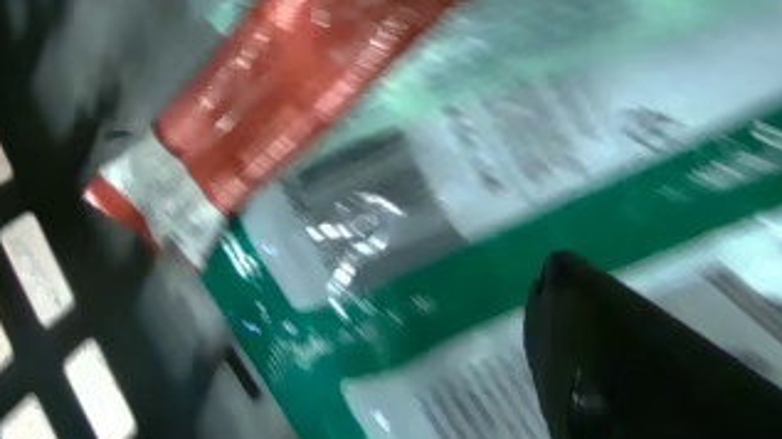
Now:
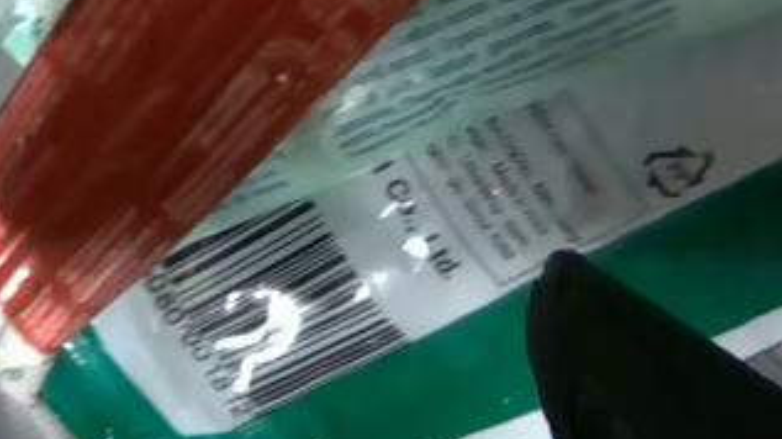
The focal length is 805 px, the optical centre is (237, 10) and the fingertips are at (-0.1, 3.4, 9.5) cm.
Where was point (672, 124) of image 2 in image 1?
[641, 93]
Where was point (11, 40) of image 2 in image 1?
[214, 14]
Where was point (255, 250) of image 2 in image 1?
[359, 165]
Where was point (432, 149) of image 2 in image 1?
[486, 103]
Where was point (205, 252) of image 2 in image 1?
[326, 167]
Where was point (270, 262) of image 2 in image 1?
[369, 175]
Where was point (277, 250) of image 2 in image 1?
[374, 166]
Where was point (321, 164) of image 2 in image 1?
[413, 99]
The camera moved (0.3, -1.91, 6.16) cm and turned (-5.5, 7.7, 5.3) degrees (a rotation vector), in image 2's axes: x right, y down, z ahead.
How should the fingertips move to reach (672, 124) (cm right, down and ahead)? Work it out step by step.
Match in image 1: (641, 93)
Lens distortion: small
Corrected for the turn = (641, 93) rotated by (5.5, -7.7, -5.3) degrees = (515, -18)
Parallax in x = 515 - 672 = -157 px
Pixels from centre = 515 - 237 = 278 px
Depth = (focal length * move right - pixels from centre * move ahead) / parallax = (805 * 0.3 - 278 * 6.16) / (-157) = (241.5 - 1712.48) / (-157) = -1470.98 / (-157) = 9.4 cm
Right of the camera = (x - centre x) * depth / focal length = (672 - 237) * 9.4 / 805 = 5.1 cm
Down from the camera = (y - centre y) * depth / focal length = (124 - 10) * 9.4 / 805 = 1.3 cm
Offset = (right, down, depth) - fingertips = (5.1, 1.3, 9.4) - (-0.1, 3.4, 9.5) = (5.2, -2.1, -0.1) cm
Between the fingers? no
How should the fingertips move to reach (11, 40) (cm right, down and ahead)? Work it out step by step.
Match in image 1: (214, 14)
Lens distortion: small
Corrected for the turn = (214, 14) rotated by (5.5, -7.7, -5.3) degrees = (101, -57)
Parallax in y = -57 - 40 = -97 px
Pixels from centre = -57 - 10 = -67 px
Depth = (focal length * move down - pixels from centre * move ahead) / parallax = (805 * (-1.91) - (-67) * 6.16) / (-97) = (-1537.55 - (-412.72)) / (-97) = -1124.83 / (-97) = 11.6 cm
Right of the camera = (x - centre x) * depth / focal length = (11 - 237) * 11.6 / 805 = -3.3 cm
Down from the camera = (y - centre y) * depth / focal length = (40 - 10) * 11.6 / 805 = 0.4 cm
Offset = (right, down, depth) - fingertips = (-3.3, 0.4, 11.6) - (-0.1, 3.4, 9.5) = (-3.2, -3.0, 2.1) cm
Between the fingers? no
